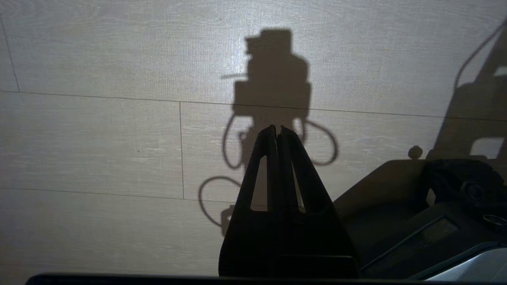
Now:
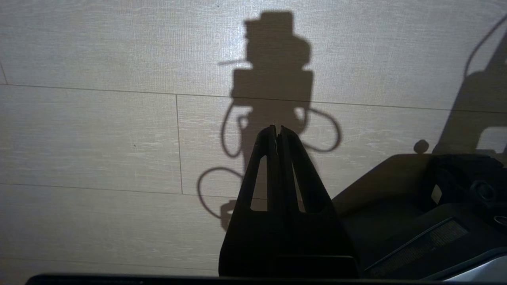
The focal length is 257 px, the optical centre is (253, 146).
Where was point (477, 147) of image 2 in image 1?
[470, 153]
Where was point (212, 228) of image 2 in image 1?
[212, 234]
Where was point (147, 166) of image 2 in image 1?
[150, 171]
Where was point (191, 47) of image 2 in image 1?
[195, 57]
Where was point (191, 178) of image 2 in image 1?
[192, 183]
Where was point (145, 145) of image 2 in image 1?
[148, 151]
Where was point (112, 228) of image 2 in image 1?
[113, 234]
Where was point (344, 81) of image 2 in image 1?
[339, 89]
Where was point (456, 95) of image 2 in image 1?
[446, 103]
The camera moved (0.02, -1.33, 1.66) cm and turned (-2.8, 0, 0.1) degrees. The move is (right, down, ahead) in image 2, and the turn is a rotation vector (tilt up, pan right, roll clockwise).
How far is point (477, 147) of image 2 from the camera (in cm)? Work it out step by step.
Same point in image 1: (470, 153)
Lens distortion: too large to triangulate
Estimated depth ≈ 45.4 cm
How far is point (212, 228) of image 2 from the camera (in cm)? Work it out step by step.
Same point in image 1: (212, 234)
Lens distortion: small
Without the rotation = (212, 234) rotated by (2.8, 0, -0.1) degrees = (213, 220)
Disparity in y = 220 - 228 = -8 px, too small to triangulate
Estimated depth ≈ 53.5 cm
